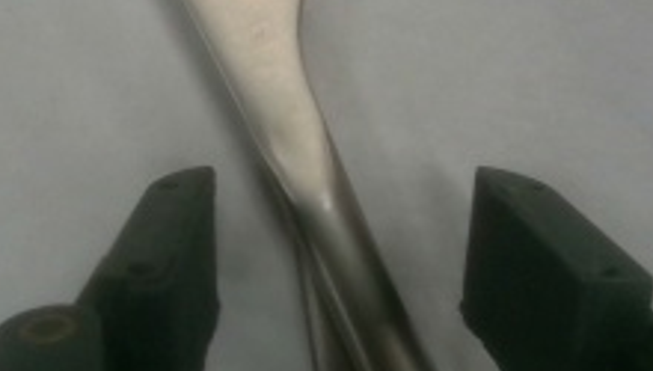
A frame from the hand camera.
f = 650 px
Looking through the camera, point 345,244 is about 3.9 in away.
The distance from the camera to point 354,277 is 3.8 in.
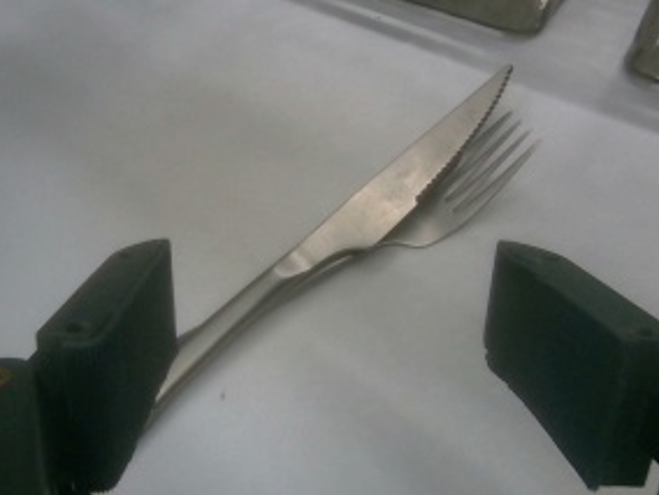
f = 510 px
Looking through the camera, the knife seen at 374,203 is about 7.8 in away.
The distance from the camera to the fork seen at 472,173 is 8.4 in.
